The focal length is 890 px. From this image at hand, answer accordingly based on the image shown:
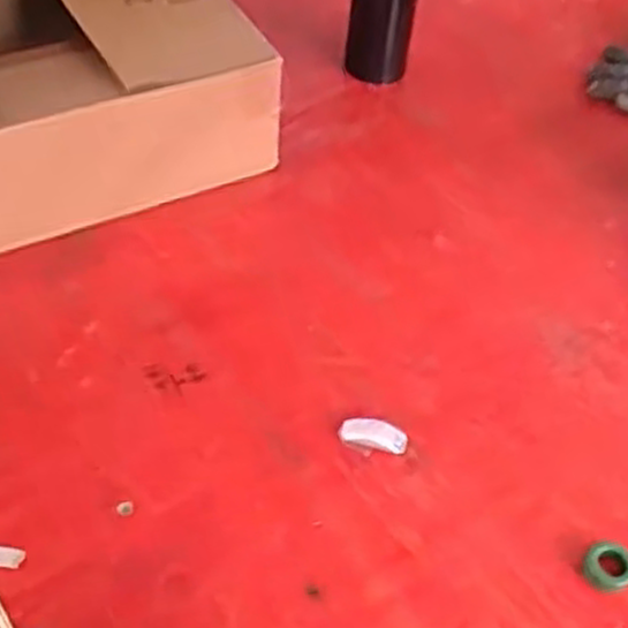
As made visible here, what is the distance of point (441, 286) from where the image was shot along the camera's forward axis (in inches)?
27.99

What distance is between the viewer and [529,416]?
0.626 metres

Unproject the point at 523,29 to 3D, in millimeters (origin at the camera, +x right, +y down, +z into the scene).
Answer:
(222, -298, 979)

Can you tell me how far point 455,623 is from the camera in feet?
1.673

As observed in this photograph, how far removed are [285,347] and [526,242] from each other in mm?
241

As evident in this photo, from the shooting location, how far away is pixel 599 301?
71.2 cm

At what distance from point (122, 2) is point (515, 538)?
0.532 metres

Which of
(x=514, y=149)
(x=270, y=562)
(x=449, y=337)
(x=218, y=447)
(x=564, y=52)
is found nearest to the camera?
(x=270, y=562)

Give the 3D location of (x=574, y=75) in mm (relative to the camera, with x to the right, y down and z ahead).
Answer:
(260, -235, 917)

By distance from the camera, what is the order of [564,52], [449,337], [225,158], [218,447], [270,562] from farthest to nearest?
1. [564,52]
2. [225,158]
3. [449,337]
4. [218,447]
5. [270,562]

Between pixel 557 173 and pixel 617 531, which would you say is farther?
pixel 557 173

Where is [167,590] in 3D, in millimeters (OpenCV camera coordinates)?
(-88, 166, 516)

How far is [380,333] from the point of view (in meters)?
0.664

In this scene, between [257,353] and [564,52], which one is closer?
[257,353]

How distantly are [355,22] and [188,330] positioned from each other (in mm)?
370

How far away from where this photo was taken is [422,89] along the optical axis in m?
0.867

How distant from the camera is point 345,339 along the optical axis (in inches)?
25.89

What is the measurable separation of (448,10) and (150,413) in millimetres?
589

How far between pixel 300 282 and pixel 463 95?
0.298 meters

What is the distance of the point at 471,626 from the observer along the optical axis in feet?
1.671

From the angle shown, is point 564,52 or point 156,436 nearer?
point 156,436

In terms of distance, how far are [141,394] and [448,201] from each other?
0.321 meters

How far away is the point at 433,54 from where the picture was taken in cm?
90.3
